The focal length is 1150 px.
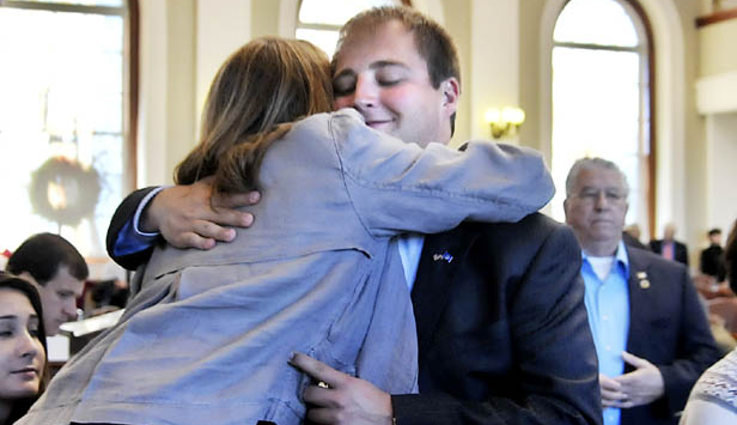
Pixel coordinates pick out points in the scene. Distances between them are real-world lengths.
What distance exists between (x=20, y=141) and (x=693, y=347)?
9656mm

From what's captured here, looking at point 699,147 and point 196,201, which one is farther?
point 699,147

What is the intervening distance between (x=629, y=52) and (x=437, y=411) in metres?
13.5

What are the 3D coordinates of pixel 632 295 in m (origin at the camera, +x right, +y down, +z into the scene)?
(0.82, 0.26, 3.55)

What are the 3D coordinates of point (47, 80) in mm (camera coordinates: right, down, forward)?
(-3342, -1369, 12100)

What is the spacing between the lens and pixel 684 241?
14.5 m

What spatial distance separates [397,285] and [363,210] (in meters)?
0.12

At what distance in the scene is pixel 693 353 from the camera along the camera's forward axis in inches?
139

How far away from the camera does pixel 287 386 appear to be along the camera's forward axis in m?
1.53

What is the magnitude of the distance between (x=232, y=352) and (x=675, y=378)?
7.09 feet

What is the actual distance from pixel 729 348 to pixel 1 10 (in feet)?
32.1

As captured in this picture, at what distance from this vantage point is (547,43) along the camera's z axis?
13.6 metres

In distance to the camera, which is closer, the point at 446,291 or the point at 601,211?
the point at 446,291

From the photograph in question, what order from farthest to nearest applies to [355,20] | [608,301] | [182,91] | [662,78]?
[662,78] > [182,91] > [608,301] > [355,20]

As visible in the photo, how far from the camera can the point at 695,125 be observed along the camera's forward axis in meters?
14.4

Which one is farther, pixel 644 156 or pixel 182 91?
pixel 644 156

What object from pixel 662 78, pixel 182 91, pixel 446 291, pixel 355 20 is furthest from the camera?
pixel 662 78

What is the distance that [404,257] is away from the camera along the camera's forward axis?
1690mm

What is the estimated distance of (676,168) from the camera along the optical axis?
1432 centimetres

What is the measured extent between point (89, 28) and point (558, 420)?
11.4m

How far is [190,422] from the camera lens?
1475mm

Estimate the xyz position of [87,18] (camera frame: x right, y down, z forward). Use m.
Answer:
(-2.95, -2.04, 12.21)

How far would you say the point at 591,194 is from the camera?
3.82 metres
